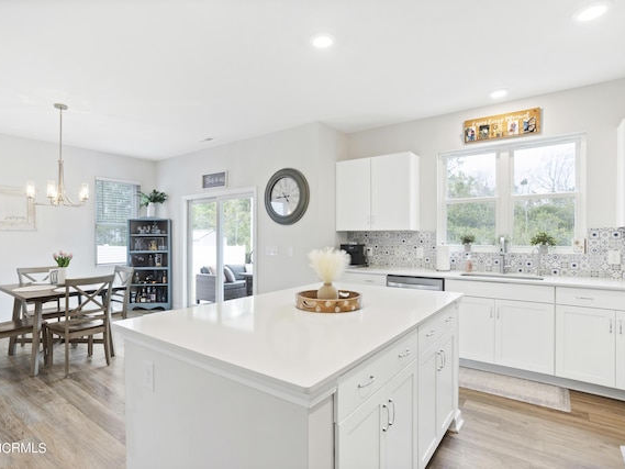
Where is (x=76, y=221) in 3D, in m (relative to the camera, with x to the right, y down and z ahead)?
(-3.71, -0.21, 5.46)

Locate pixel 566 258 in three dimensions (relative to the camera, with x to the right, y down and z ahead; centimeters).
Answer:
(246, 23, 355)

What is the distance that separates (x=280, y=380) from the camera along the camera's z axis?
1007 millimetres

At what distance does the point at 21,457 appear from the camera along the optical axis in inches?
80.4

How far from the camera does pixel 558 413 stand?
270 centimetres

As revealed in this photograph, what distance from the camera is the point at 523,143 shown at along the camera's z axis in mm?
3795

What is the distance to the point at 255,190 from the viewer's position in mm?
4987

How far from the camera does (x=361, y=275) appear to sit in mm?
4119

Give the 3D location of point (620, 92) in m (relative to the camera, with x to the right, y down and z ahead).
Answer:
(2.77, -1.28, 3.31)

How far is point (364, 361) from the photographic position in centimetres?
126

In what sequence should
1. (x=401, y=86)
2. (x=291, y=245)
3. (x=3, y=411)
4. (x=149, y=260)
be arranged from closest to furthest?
(x=3, y=411) < (x=401, y=86) < (x=291, y=245) < (x=149, y=260)

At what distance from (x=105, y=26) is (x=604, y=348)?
4380 millimetres

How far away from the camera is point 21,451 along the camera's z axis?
209cm

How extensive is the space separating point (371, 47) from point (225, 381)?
2.52 metres

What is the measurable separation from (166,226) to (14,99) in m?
3.00

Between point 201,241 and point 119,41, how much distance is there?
374 centimetres

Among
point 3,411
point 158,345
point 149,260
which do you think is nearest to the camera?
point 158,345

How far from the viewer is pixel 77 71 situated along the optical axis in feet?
9.65

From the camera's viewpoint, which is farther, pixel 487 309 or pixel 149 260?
pixel 149 260

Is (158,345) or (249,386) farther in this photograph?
(158,345)

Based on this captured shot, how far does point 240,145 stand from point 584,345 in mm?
4546

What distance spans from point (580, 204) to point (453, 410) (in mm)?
2498
